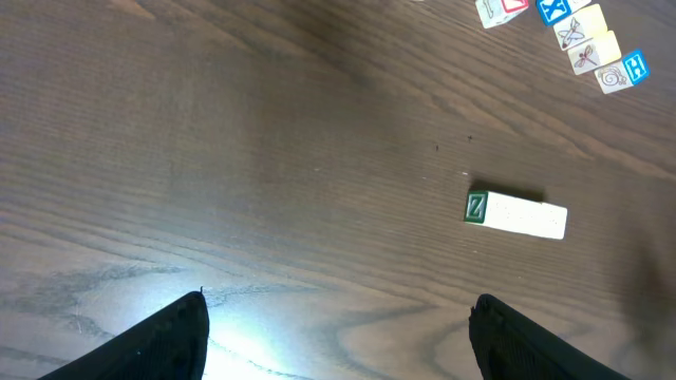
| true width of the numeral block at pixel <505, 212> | 0.030 m |
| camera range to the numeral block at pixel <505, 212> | 0.304 m |
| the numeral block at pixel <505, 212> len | 0.095 m |
